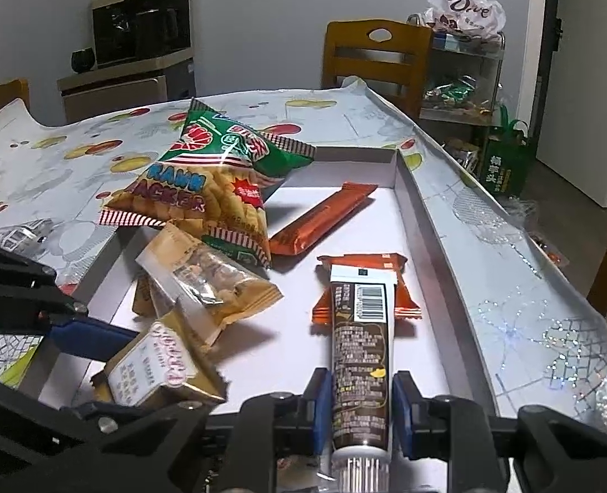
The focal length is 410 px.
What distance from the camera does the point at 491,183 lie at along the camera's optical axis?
1516 millimetres

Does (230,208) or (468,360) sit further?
(230,208)

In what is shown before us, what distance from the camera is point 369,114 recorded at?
567 millimetres

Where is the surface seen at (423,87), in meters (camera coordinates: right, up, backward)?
(0.379, 0.529, -1.245)

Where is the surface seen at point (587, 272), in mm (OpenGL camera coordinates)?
(1221, -94, -1478)

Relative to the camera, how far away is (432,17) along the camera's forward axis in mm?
1185

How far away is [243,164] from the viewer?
25.4cm

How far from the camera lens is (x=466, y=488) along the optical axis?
0.176 feet

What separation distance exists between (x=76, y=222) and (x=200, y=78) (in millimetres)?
1314

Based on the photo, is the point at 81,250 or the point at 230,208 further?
the point at 81,250

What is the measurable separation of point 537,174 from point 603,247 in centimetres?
92.4

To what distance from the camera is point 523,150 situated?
55.98 inches

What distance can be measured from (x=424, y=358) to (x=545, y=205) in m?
2.269

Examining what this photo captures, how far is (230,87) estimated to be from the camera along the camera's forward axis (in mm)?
1517

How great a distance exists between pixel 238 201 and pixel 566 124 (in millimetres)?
2793

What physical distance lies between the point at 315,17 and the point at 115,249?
1.421m

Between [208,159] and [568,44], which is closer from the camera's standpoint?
[208,159]

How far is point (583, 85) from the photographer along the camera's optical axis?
2.020 metres

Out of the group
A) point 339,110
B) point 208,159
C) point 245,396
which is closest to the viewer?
point 245,396

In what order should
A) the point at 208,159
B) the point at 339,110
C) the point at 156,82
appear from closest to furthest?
1. the point at 208,159
2. the point at 339,110
3. the point at 156,82

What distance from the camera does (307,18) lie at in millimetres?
1371

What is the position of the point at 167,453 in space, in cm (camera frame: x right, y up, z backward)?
(-2.7, -3.9, -6.9)

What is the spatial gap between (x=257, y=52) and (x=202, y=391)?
152.6cm
